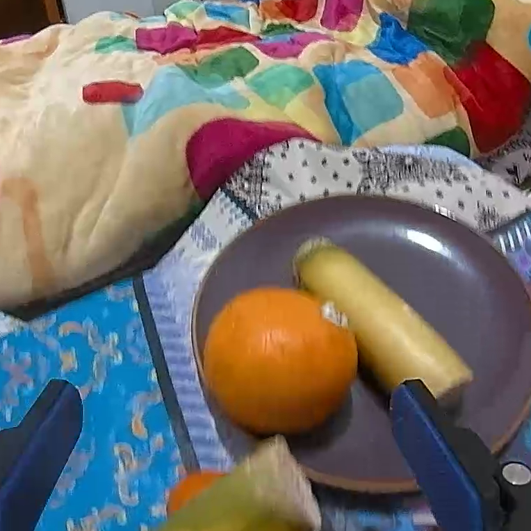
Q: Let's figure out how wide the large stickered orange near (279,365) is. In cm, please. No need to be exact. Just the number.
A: 6
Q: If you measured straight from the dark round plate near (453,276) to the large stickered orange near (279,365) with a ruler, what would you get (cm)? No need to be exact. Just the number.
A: 15
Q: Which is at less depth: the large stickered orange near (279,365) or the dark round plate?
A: large stickered orange
